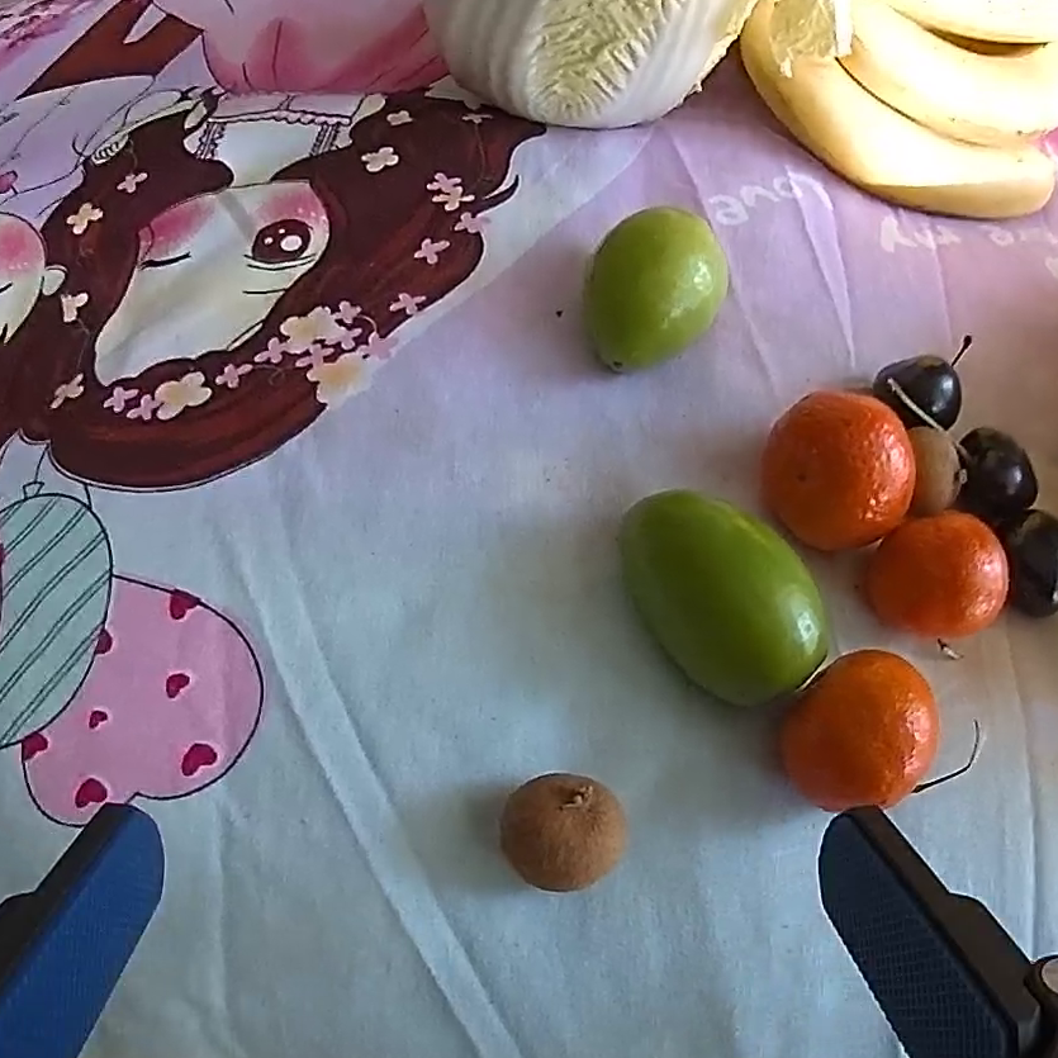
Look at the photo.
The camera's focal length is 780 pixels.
The actual length of the long green fruit at (x=722, y=597) is close to five centimetres.
Of the pair the rounder green fruit at (x=653, y=286) and the small brown fruit at (x=564, y=831), the one farther out is the rounder green fruit.
The span of the long green fruit at (x=722, y=597) from edge to edge is four centimetres.
